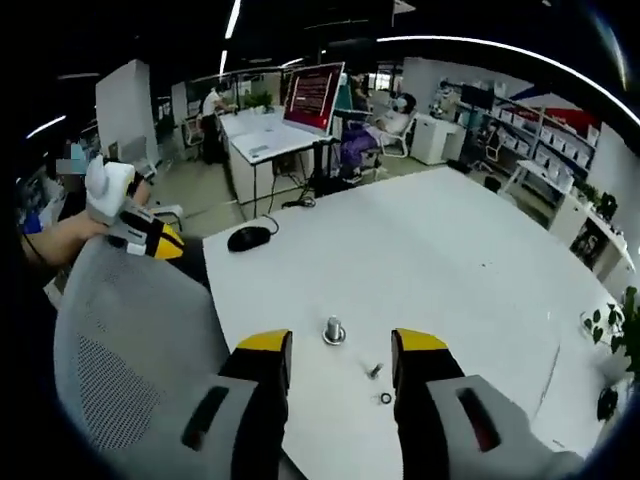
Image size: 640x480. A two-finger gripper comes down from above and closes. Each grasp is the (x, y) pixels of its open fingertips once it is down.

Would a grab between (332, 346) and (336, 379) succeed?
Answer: No

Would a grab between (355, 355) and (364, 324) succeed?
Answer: No

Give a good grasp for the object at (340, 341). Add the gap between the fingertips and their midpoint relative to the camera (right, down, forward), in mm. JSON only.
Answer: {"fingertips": [[323, 344], [336, 315]], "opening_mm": 55, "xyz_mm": [-4, 139, 302]}

